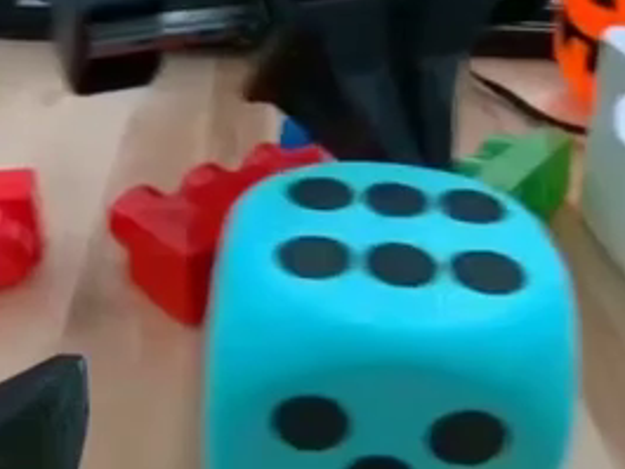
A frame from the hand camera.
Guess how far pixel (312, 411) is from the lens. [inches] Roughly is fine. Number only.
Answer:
6
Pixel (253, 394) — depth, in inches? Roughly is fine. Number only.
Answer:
6
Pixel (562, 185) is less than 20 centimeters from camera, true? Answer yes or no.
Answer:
no
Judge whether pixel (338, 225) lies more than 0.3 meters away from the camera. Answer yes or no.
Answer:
no
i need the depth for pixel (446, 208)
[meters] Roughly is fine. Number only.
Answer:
0.17
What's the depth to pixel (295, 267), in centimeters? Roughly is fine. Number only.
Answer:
15
